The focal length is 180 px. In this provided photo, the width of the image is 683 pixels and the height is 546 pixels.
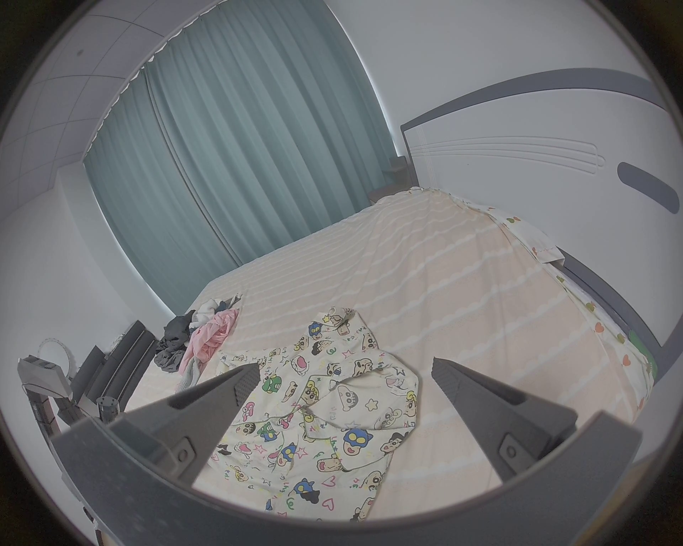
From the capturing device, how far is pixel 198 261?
1673 mm

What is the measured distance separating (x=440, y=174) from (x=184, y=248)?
230.7cm

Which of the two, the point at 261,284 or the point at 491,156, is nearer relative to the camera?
the point at 491,156

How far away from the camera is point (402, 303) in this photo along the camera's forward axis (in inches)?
16.51

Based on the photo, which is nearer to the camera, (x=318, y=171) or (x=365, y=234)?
(x=365, y=234)

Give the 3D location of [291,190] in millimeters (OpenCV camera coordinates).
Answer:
(-413, -675, 1420)

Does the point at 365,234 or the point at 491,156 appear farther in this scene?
the point at 365,234

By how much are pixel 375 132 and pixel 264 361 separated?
1659 mm

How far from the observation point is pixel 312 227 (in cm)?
159.8

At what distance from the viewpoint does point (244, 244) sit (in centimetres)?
162.5

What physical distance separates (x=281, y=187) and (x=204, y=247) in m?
1.014

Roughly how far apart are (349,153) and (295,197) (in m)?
0.575

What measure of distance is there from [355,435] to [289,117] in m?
1.728

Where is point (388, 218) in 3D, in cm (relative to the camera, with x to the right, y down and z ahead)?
(19.7, -22.4, 73.4)

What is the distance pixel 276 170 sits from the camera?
1.318 metres

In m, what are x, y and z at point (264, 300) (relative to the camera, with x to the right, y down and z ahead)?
(-0.343, 0.125, 0.789)

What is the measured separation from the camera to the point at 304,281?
771mm

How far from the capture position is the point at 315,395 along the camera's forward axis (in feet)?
1.083

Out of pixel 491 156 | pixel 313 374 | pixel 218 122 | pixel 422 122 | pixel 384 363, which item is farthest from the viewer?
pixel 218 122

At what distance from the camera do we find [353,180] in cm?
145.5

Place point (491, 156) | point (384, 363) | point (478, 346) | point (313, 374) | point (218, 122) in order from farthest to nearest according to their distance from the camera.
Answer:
1. point (218, 122)
2. point (491, 156)
3. point (313, 374)
4. point (384, 363)
5. point (478, 346)

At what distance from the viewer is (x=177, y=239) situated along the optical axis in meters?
1.512

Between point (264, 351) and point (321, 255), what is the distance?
550 millimetres
